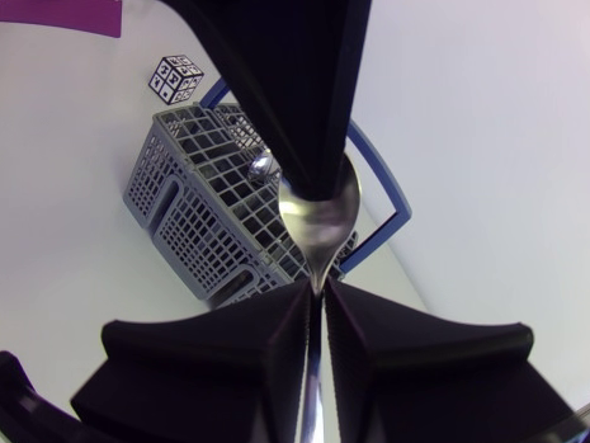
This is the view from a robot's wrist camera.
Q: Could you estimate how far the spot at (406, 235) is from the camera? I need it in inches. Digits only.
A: 26.8
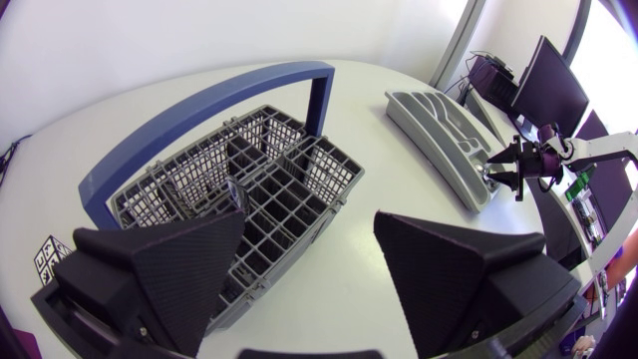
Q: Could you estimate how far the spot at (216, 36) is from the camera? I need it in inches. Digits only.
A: 19.4
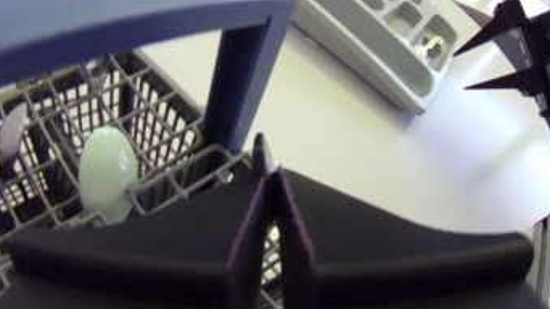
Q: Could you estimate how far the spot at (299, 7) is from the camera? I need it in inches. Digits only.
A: 16.1
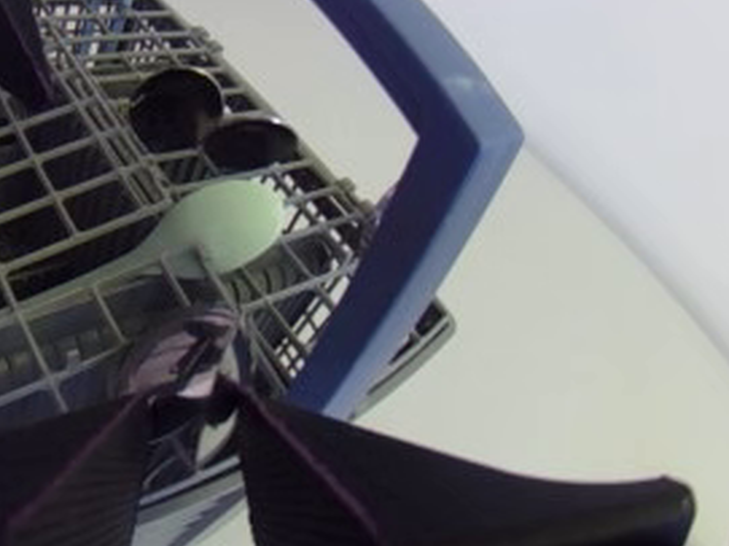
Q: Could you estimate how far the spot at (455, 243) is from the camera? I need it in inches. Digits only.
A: 4.1
